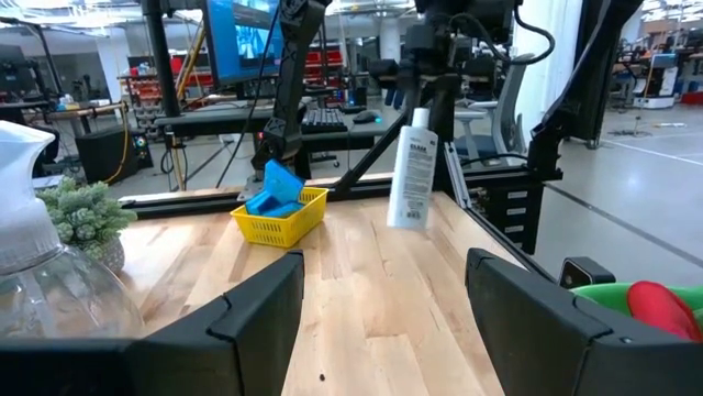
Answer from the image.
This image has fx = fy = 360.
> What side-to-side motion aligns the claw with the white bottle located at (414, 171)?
Roughly 7.5 centimeters right.
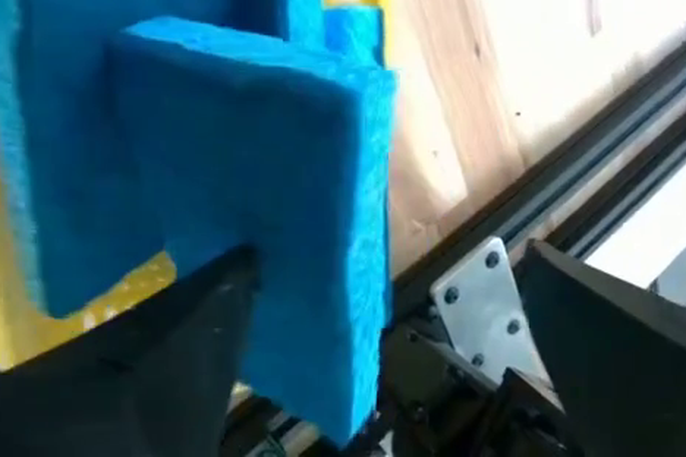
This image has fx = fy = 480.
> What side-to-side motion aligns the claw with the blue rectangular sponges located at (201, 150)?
Roughly 4.3 centimeters left.
